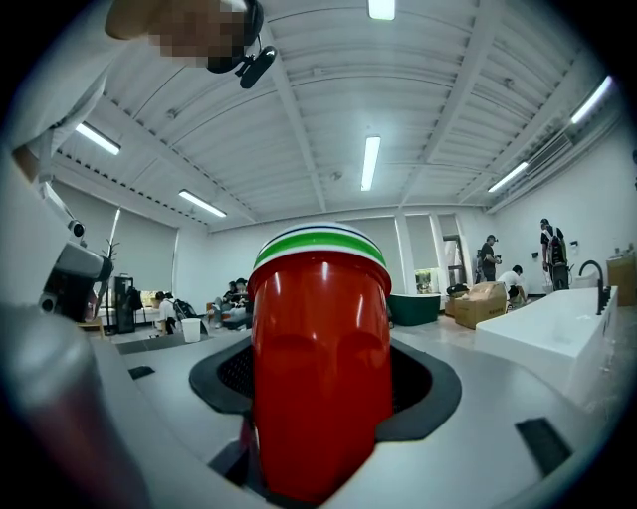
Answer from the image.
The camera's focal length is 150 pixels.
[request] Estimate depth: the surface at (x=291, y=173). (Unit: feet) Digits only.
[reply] 7.9
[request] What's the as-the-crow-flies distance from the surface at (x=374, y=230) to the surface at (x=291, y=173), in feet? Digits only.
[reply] 7.7
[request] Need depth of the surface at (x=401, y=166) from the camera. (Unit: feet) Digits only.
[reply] 7.4
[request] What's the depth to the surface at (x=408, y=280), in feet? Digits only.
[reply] 10.3
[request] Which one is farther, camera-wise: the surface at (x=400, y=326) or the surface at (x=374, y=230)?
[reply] surface at (x=374, y=230)
